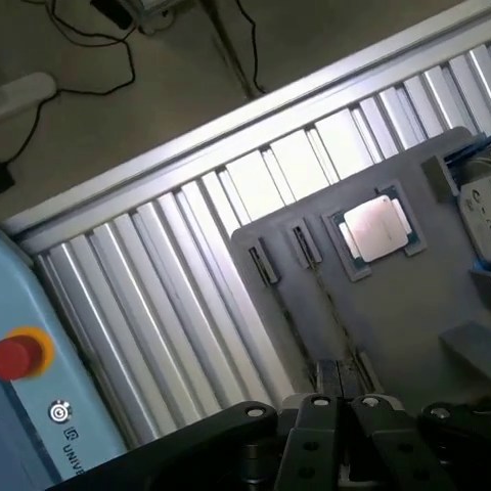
Input: If you scanned the image starting at its left edge, which would you reach last, the ram or the red stop button at (15, 354)? Format: JSON
Output: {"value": "the ram"}
Input: If you traced a finger across the picture starting from its right side, would it hit the red stop button at (15, 354) after the ram? Format: JSON
Output: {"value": "yes"}
Input: Counting pixel columns from the left edge, does the silver processor chip at (377, 228) come before the middle column? Format: JSON
Output: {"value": "no"}
